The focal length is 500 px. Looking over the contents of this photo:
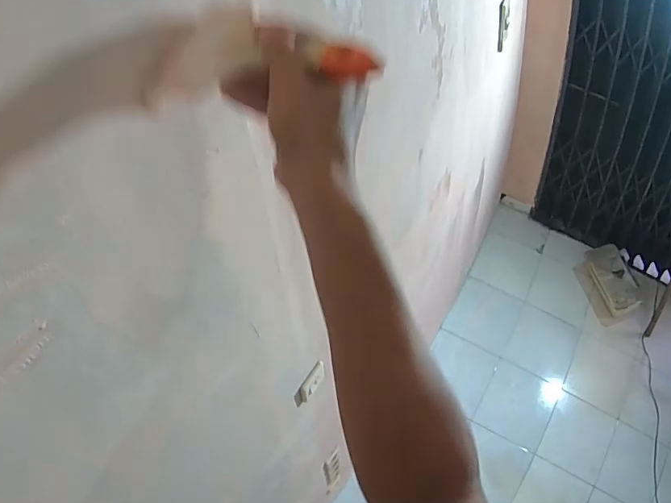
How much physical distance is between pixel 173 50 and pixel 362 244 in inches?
9.31

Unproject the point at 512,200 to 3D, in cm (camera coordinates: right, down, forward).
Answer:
(120.3, -34.5, 318.9)

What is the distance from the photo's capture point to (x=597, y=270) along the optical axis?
9.021 feet

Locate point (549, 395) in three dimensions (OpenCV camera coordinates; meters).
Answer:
(1.244, 0.749, 2.534)

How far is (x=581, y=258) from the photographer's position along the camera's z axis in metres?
2.873

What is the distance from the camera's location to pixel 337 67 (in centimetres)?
30.4

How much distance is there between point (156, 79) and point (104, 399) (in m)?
0.332

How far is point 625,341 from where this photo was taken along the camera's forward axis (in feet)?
8.038

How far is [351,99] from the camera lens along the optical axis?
31.3 centimetres

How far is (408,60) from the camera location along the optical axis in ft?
3.023

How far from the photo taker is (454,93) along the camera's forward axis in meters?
1.290

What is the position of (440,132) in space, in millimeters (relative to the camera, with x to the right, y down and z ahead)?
(290, -313, 1285)

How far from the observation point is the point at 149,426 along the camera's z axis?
1.853ft

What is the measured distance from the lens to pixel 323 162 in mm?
306
